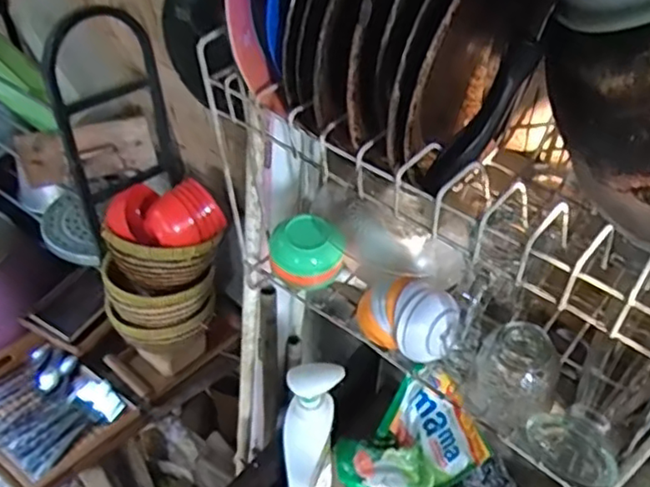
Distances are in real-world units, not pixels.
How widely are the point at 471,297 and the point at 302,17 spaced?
0.266 metres

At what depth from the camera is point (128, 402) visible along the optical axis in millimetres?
1152

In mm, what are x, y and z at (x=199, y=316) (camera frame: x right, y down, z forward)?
(-224, 131, 1137)

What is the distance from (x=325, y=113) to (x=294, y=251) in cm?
23.5

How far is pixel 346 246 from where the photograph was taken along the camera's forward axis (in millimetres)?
672

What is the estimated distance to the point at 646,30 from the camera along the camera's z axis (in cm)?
31.6

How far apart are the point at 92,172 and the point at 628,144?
972mm

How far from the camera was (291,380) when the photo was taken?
0.667 m

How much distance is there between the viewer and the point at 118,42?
106.4 cm

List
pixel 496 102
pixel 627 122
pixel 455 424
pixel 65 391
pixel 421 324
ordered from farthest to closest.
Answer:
pixel 65 391 → pixel 455 424 → pixel 421 324 → pixel 496 102 → pixel 627 122

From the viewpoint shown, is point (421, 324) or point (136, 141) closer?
point (421, 324)

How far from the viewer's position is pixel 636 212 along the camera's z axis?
14.69 inches

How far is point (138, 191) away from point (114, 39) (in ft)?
0.812

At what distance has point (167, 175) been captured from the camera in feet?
3.941

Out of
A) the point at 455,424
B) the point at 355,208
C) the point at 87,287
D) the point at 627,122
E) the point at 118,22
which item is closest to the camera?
the point at 627,122

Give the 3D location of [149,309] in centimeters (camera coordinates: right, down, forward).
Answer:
(-29.7, 11.4, 109.0)

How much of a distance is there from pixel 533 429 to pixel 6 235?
1088 mm

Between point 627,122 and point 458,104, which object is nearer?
point 627,122

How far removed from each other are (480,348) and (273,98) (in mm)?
280

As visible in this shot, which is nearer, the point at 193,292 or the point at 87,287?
the point at 193,292

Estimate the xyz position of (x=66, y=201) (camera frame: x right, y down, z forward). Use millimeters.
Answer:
(-517, -84, 1297)

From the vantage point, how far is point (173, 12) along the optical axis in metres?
0.814

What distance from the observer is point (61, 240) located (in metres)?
1.251
